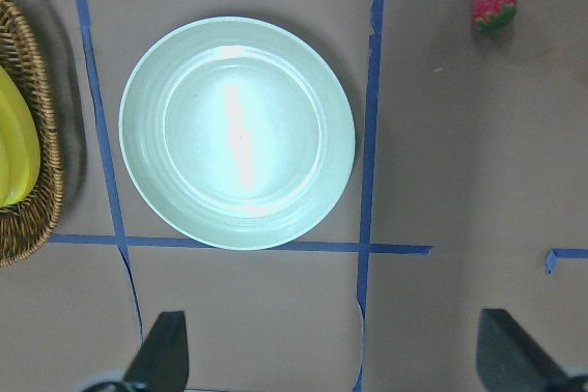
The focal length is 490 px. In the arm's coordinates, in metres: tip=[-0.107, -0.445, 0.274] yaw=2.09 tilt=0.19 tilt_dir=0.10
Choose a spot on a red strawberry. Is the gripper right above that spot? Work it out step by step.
Red strawberry: at (494, 1)
Spot straight below the gripper: (341, 132)
Gap right in the picture ≈ 0.107 m
Gap up in the picture ≈ 0.097 m
Picture right, in the arm's axes = (cos(yaw), sin(yaw)) = (cos(2.09), sin(2.09)) = (-0.496, 0.868)
Picture up, in the arm's axes = (-sin(yaw), cos(yaw)) = (-0.868, -0.496)
Move = gap right × picture right + gap up × picture up = 0.107 × (-0.496, 0.868) + 0.097 × (-0.868, -0.496) = (-0.137, 0.045) m
New position = tip + move = (-0.107, -0.445) + (-0.137, 0.045) = (-0.244, -0.400) m
Distance to move = √((-0.137)² + 0.045²) = 0.144 m
Lined up (within 0.02 m)? 0.144 ≥ 0.02, so no
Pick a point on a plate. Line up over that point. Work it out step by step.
Plate: at (239, 132)
Spot straight below the gripper: (341, 132)
Gap right in the picture ≈ -0.087 m
Gap up in the picture ≈ -0.001 m
Picture right, in the arm's axes = (cos(yaw), sin(yaw)) = (cos(2.09), sin(2.09)) = (-0.496, 0.868)
Picture up, in the arm's axes = (-sin(yaw), cos(yaw)) = (-0.868, -0.496)
Move = gap right × picture right + gap up × picture up = -0.087 × (-0.496, 0.868) + (-0.001) × (-0.868, -0.496) = (0.044, -0.075) m
New position = tip + move = (-0.107, -0.445) + (0.044, -0.075) = (-0.063, -0.520) m
Distance to move = √(0.044² + (-0.075)²) = 0.087 m
Lined up to begin with (within 0.02 m)? 0.087 ≥ 0.02, so no
